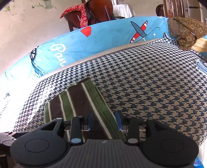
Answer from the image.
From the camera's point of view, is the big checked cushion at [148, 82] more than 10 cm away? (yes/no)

yes

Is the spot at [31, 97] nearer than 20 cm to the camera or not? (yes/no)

no

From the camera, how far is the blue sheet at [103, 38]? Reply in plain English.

Roughly 46.1 cm.

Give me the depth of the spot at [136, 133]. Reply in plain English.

That's 6.4 cm.

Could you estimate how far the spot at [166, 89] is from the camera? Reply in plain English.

24.0 cm, roughly.

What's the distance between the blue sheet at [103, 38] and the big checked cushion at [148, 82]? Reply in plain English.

It's about 34.0 cm.

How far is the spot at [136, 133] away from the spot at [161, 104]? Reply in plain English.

Just about 19.2 cm.

